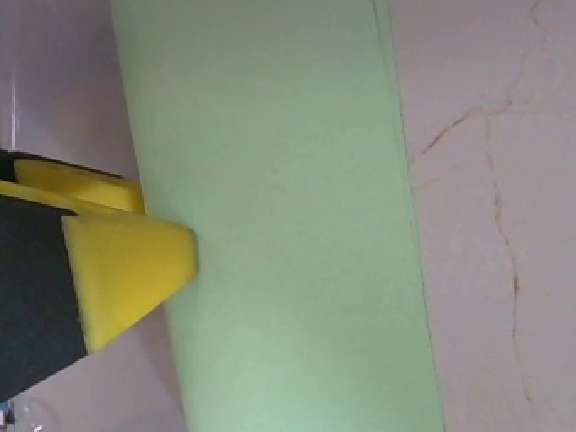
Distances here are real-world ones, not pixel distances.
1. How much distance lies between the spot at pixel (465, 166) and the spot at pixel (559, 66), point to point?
1.1 inches.
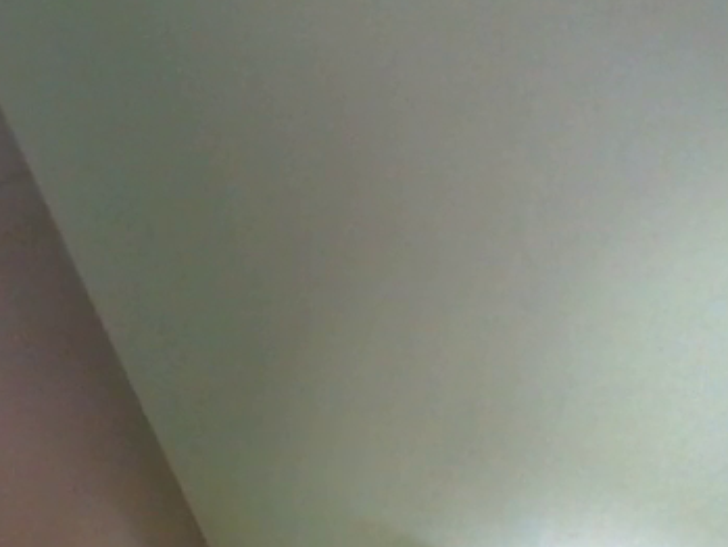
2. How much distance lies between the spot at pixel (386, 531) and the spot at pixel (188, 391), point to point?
1.2 inches.
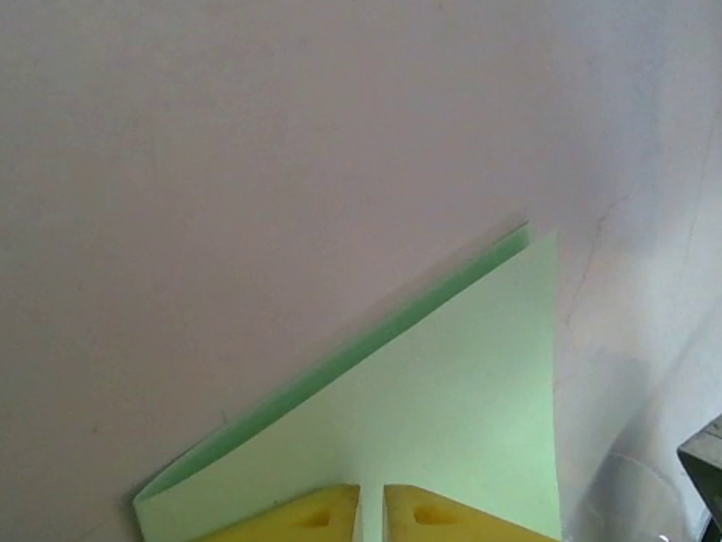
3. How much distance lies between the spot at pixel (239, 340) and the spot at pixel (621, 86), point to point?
5.3 inches.
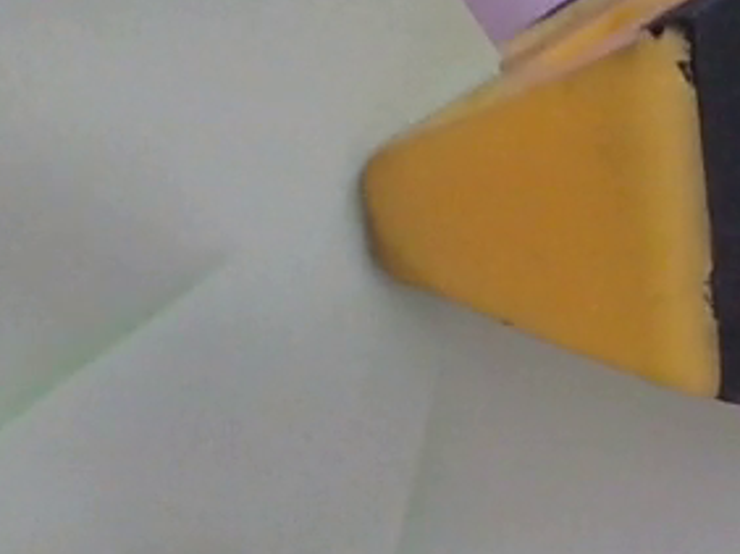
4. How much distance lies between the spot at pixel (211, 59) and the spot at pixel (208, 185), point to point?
0.8 inches.
